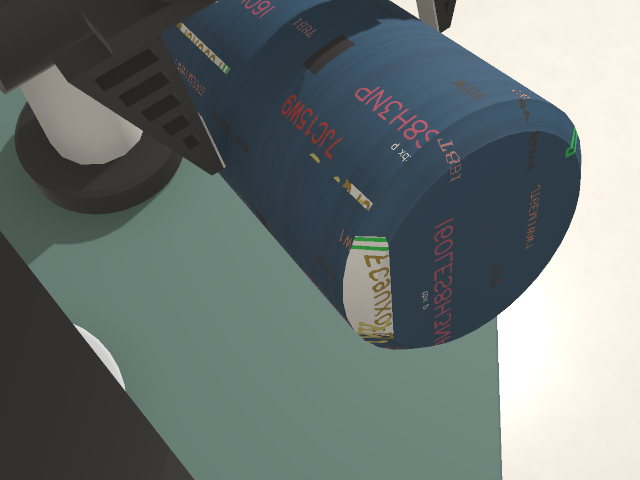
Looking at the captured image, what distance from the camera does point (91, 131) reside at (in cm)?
61.1

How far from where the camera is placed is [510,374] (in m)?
1.543

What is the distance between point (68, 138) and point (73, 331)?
0.426 m

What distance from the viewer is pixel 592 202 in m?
1.714

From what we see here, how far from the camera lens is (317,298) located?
2.080 ft

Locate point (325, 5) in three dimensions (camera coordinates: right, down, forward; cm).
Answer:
(0.2, -7.1, 24.1)

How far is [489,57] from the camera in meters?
1.892

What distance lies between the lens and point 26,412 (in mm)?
203

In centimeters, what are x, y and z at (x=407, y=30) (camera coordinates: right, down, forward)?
(2.5, -6.0, 23.0)

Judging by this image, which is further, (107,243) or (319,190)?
(107,243)

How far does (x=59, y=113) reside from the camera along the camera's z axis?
0.588m

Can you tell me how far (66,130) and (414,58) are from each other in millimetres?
450

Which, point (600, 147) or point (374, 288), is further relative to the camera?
point (600, 147)

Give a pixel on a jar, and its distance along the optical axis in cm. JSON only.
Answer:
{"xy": [383, 159], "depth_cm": 19.7}

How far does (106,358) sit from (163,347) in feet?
0.148

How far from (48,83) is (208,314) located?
0.208 metres

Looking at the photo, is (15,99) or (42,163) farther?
(15,99)

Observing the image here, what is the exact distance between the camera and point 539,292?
162.0cm
